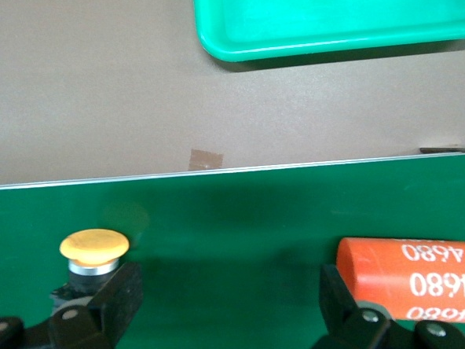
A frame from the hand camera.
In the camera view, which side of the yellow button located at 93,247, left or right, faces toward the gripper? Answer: Right
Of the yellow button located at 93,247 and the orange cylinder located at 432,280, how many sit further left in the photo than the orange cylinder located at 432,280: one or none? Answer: One
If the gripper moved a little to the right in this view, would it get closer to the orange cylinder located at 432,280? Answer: Yes
